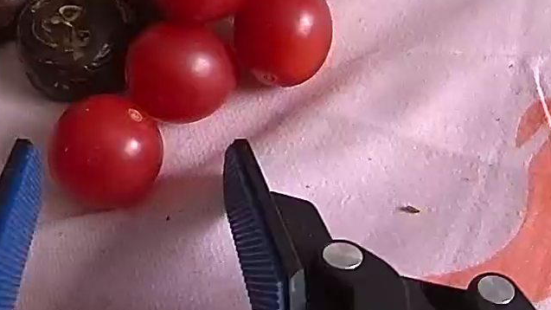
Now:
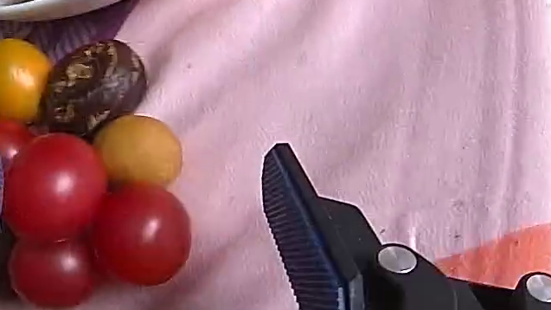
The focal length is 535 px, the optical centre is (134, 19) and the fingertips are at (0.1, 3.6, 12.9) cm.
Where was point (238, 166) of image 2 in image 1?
out of view
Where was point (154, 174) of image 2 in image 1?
out of view
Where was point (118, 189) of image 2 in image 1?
out of view
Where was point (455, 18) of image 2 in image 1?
out of view
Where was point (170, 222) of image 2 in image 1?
[321, 21]
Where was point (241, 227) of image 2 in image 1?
[371, 46]
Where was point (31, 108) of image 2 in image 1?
out of view
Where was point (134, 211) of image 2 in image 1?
[288, 3]
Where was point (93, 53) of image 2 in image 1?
out of view
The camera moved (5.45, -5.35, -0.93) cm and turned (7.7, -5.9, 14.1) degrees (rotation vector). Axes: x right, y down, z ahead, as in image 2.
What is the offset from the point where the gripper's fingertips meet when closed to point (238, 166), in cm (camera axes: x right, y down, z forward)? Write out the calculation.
Same point in image 1: out of view, so can't triangulate
Depth ≈ 15.7 cm
Right of the camera ≈ 3.2 cm
Down from the camera ≈ 4.5 cm
From the fingertips = (right, down, depth) - fingertips = (3.2, 4.5, 15.7) - (0.1, 3.6, 12.9) = (3.1, 0.9, 2.8) cm
Would closing now pinch that exact spot? no
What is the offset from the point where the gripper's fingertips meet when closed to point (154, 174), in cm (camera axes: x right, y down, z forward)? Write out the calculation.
Same point in image 1: out of view, so can't triangulate
Depth ≈ 15.5 cm
Right of the camera = (x - centre x) * depth / focal length = (154 - 134) * 15.5 / 535 = 0.6 cm
Down from the camera = (y - centre y) * depth / focal length = (174 - 19) * 15.5 / 535 = 4.5 cm
From the fingertips = (right, down, depth) - fingertips = (0.6, 4.5, 15.5) - (0.1, 3.6, 12.9) = (0.5, 0.9, 2.6) cm
Would closing now pinch that exact spot? no
